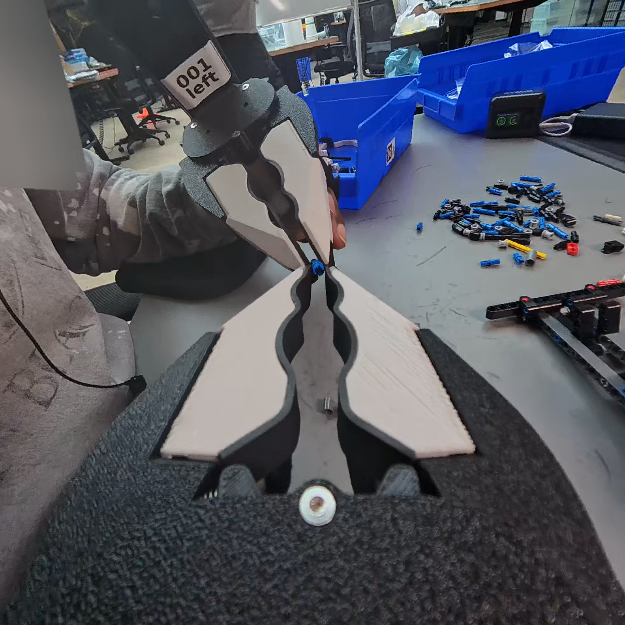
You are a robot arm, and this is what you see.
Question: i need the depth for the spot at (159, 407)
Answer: Around 7.4 cm

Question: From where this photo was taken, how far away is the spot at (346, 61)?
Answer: Around 319.4 cm

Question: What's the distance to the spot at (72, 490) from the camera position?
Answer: Around 6.0 cm

